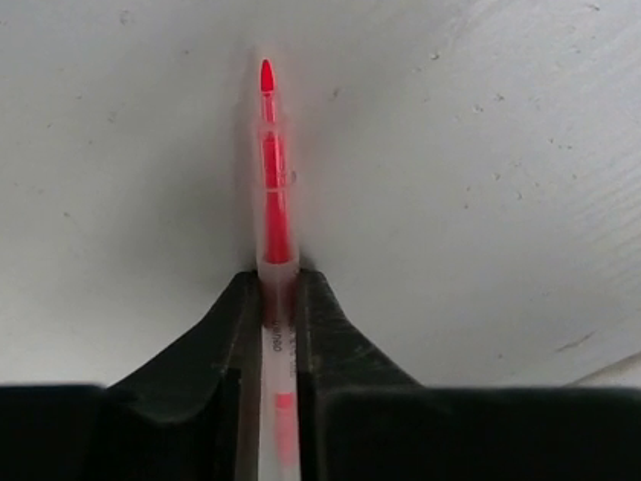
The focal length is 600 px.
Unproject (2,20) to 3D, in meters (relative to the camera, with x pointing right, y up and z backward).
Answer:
(-0.058, 0.040, -0.105)

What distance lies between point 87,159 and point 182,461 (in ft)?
0.296

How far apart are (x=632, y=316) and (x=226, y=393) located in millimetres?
127

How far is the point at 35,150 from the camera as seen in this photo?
0.401 ft

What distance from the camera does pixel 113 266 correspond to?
0.144 metres

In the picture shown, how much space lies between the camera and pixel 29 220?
134 millimetres

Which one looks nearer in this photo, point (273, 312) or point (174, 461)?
point (174, 461)

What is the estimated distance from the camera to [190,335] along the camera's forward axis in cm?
9.9

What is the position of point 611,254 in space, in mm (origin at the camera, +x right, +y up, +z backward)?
(71, -3, -146)

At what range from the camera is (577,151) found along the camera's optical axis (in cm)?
12.7

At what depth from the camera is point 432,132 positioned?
123 mm

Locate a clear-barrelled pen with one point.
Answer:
(272, 171)

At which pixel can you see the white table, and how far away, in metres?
(547,118), 0.121 metres

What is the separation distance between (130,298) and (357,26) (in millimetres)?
88

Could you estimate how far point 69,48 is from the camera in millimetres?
109

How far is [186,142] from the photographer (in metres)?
0.122

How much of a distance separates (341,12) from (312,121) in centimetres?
2.3

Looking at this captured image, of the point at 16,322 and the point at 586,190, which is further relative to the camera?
the point at 16,322
